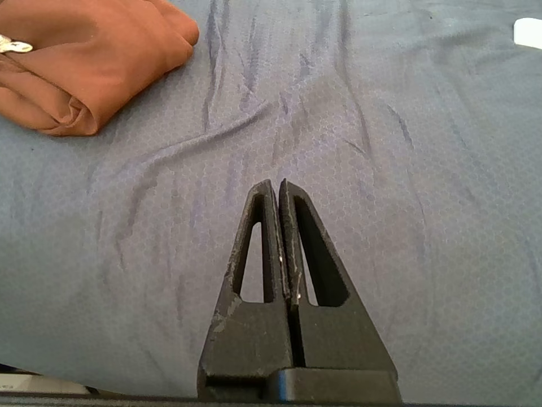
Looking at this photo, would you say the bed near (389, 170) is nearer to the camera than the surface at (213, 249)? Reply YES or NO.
NO.
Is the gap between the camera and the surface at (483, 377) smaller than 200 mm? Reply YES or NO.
NO.
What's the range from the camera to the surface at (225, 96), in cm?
Approx. 35.2 cm.
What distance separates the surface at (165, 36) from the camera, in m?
Approx. 0.350 m.
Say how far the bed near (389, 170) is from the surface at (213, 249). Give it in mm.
Approx. 156 mm.
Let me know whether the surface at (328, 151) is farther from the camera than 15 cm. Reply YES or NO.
YES.
